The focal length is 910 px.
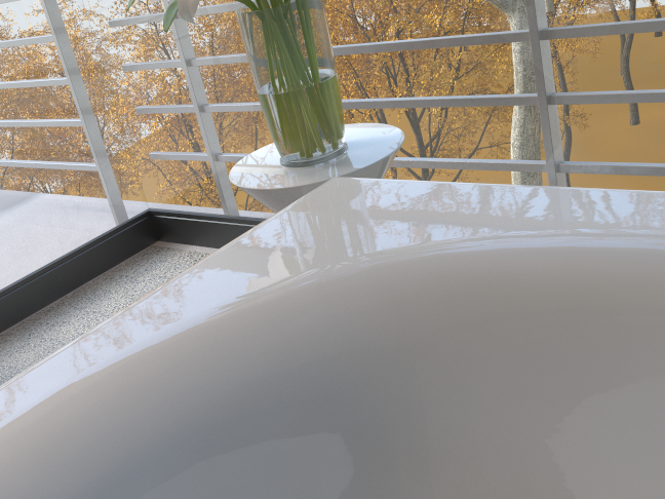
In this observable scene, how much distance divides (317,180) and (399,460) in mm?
568

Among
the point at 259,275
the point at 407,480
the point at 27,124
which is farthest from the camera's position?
the point at 27,124

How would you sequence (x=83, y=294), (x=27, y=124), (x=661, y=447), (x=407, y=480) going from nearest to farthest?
(x=661, y=447)
(x=407, y=480)
(x=83, y=294)
(x=27, y=124)

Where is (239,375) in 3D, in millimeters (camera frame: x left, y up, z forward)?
(98, -132, 951)

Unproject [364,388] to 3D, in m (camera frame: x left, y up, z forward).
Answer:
(-0.03, -0.15, 0.98)

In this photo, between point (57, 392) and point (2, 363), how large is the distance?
4.63ft

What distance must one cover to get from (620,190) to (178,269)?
5.41 ft

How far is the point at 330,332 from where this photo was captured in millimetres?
990

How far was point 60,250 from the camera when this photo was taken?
7320 millimetres

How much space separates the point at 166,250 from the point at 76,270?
28 cm

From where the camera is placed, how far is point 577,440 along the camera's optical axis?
37.2 inches

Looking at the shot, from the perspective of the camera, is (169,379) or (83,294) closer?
(169,379)

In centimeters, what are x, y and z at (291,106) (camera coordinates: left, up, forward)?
(7, 23, 146)

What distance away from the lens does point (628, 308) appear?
91cm

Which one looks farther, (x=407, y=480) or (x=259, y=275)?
(x=259, y=275)

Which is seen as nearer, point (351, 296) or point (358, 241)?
point (351, 296)

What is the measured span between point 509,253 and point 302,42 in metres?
0.59

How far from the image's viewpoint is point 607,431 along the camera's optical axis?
0.93 metres

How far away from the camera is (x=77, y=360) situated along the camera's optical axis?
968mm

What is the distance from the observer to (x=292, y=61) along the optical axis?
56.3 inches

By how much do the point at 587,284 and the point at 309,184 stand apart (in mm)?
585

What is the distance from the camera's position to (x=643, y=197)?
1.04 metres

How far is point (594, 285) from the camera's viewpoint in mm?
935
